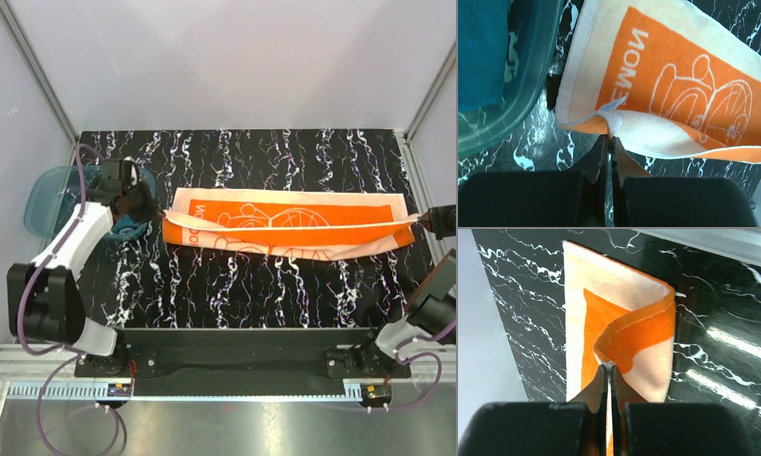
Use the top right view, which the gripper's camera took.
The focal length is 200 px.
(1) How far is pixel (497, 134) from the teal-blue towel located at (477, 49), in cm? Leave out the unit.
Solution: 11.8
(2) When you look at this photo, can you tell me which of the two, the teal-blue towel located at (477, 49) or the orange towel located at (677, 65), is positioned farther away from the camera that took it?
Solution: orange towel
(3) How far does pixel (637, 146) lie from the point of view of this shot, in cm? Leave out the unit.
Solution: 21.5
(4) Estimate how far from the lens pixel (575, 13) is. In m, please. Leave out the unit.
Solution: 0.225
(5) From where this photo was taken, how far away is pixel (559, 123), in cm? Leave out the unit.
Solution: 25.6
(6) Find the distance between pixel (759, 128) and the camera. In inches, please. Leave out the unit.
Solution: 20.7
